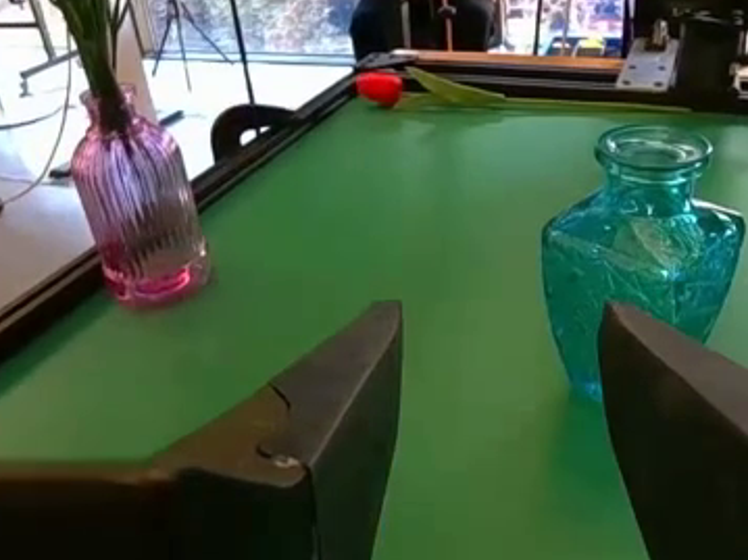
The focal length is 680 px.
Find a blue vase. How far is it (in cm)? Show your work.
Location: (644, 252)
Edges: (544, 290), (731, 208)
Size in pixels = sqrt((731 - 544)^2 + (290 - 208)^2) = 204 px
Real size ≈ 8.9 cm
Depth = focal length * real size / size in pixels = 680 * 8.9 / 204 = 29.7 cm
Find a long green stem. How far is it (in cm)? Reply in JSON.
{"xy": [551, 105], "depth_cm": 68.7}
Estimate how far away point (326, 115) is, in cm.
68.0
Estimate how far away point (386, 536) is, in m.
0.269
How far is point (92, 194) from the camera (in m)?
0.381
